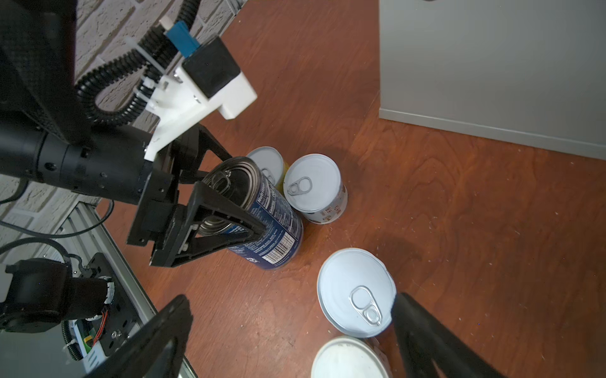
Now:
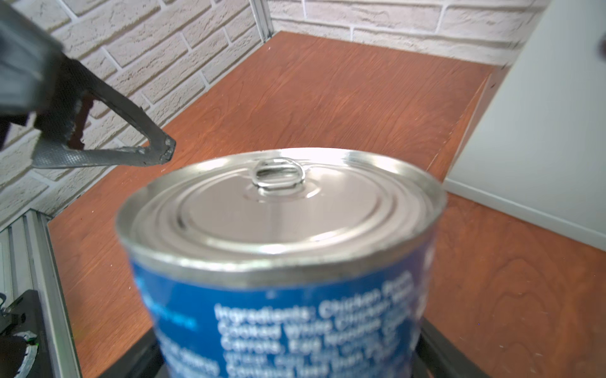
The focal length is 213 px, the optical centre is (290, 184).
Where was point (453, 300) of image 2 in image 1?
[383, 196]
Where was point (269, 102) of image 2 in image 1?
[244, 74]
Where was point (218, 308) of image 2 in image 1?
moved
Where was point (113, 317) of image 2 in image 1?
hidden
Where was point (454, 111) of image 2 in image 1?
hidden
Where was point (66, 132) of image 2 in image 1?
moved
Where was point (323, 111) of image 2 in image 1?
[289, 73]
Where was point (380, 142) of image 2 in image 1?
[335, 89]
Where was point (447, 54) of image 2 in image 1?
out of view
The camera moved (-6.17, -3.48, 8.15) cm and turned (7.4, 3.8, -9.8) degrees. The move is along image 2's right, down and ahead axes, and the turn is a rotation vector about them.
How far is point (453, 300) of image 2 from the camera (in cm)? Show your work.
Same point in image 1: (383, 196)
Lens distortion: small, but non-square pixels can throw off triangulation
Depth ≈ 20.9 cm
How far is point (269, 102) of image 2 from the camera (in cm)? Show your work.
Same point in image 1: (244, 74)
Lens distortion: small, but non-square pixels can throw off triangulation
Depth ≈ 45.4 cm
